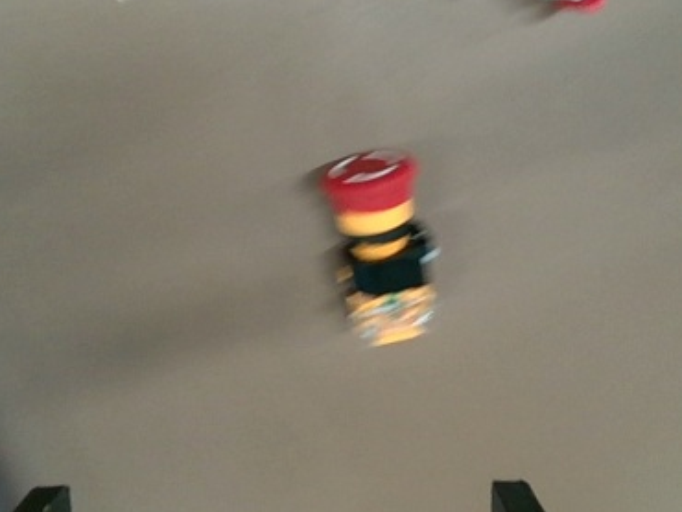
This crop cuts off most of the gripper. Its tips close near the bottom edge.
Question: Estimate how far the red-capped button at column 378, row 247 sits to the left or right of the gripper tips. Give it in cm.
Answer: Right: 3.3 cm.

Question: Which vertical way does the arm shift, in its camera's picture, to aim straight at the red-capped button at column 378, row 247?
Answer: Up.

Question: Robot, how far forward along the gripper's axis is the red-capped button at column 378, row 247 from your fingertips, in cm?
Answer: ~13.4 cm.

